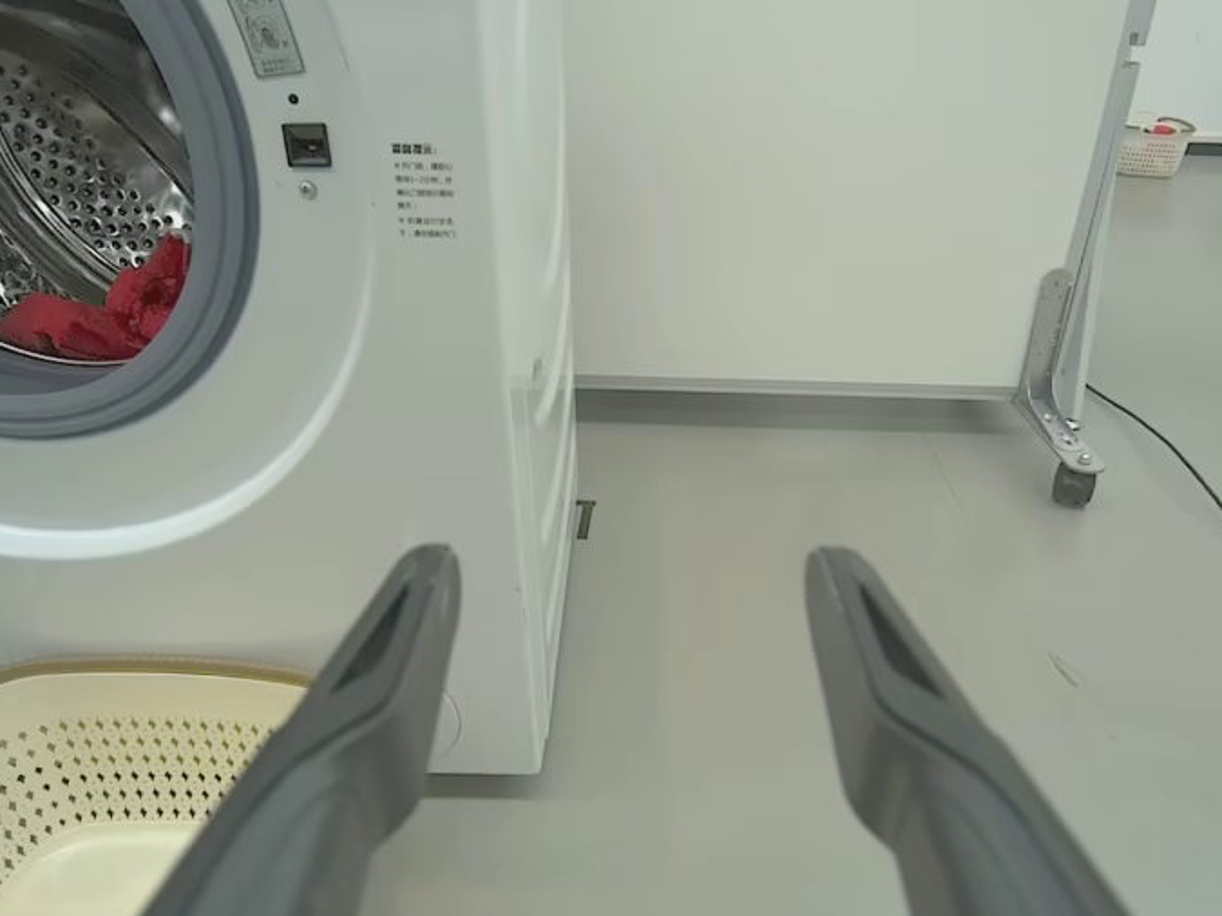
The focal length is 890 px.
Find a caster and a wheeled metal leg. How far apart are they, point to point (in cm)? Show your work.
Caster: pixel (1076, 480), depth ≈ 101.4 cm
Wheeled metal leg: pixel (1059, 290), depth ≈ 106.2 cm
Offset across the image ≈ 23.5 cm
Depth offset = 106.2 − 101.4 = 4.8 cm
Total distance = √(offset across the image² + depth offset²) = √(23.5² + 4.8²) = 24.0 cm
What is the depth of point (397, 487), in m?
0.52
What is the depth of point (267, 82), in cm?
42.2
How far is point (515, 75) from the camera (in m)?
0.48
